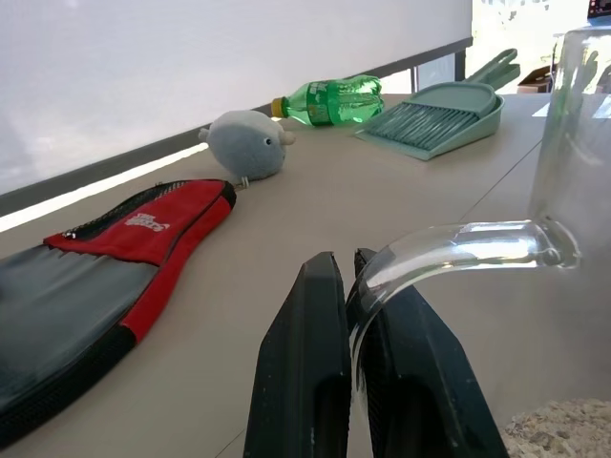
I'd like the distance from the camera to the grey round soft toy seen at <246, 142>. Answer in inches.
15.1 in.
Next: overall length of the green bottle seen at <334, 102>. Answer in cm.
16.3 cm.
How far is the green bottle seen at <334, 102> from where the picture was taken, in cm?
53.0 cm.
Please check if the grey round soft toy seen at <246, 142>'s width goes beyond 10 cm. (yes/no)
No.
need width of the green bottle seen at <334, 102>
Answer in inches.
2.3 in.
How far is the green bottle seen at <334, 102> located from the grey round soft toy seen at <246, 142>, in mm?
199 mm.
